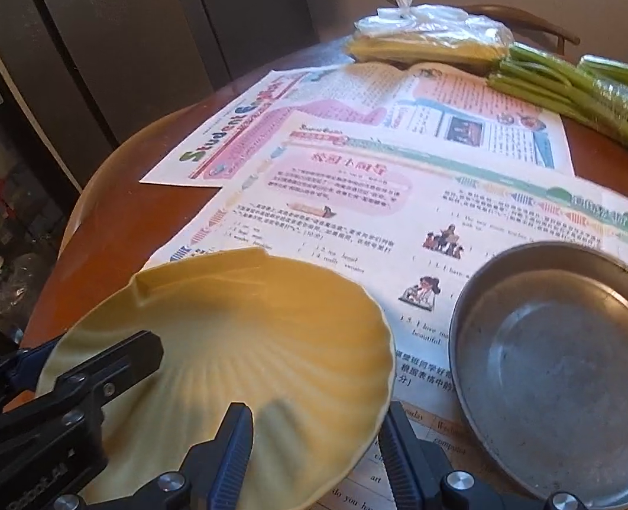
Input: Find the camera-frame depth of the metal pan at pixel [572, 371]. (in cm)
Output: Around 13.3cm.
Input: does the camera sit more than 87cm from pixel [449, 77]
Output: No.
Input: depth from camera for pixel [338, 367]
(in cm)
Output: About 13.5cm from the camera.
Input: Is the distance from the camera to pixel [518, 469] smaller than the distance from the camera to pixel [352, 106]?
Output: Yes.
